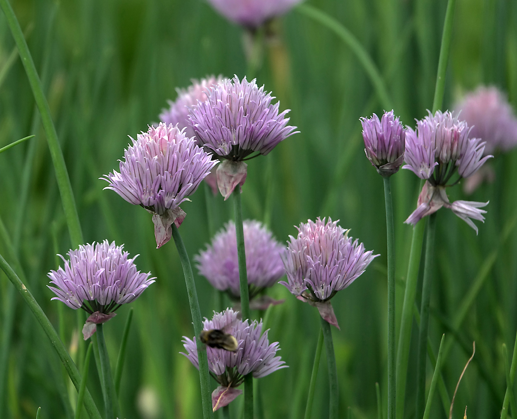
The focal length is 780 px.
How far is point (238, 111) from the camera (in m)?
0.268
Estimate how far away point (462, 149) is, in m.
0.275
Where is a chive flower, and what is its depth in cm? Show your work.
Pixel: (238, 127)
Edges: (224, 197), (247, 80)
Size in pixels = √((247 − 224)² + (197 − 80)²) = 119 px
Real size ≈ 4.1 cm
Distance from the camera = focal length × real size / size in pixels = 780 × 4.1 / 119 = 26.9 cm
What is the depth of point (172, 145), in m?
0.251
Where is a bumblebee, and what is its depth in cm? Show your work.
Pixel: (218, 340)
Edges: (200, 334), (238, 345)
Size in pixels = √((238 − 200)² + (345 − 334)²) = 40 px
Real size ≈ 1.3 cm
Distance from the camera = focal length × real size / size in pixels = 780 × 1.3 / 40 = 25.4 cm
